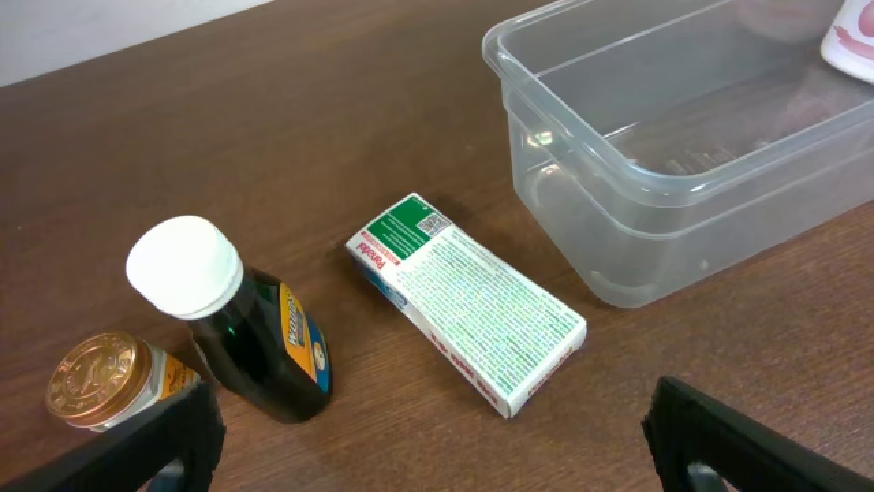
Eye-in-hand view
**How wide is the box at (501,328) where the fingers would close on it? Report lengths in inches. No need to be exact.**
Best guess: 2 inches.

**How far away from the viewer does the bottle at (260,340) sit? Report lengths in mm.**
The camera is 163 millimeters from the bottle at (260,340).

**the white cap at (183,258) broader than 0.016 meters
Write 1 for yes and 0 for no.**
1

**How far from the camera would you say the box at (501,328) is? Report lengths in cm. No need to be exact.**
Looks like 20 centimeters.

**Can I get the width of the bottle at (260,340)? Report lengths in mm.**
Around 40 millimeters, I'd say.

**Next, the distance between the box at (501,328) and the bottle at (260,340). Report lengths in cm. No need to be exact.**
Roughly 10 centimeters in a straight line.

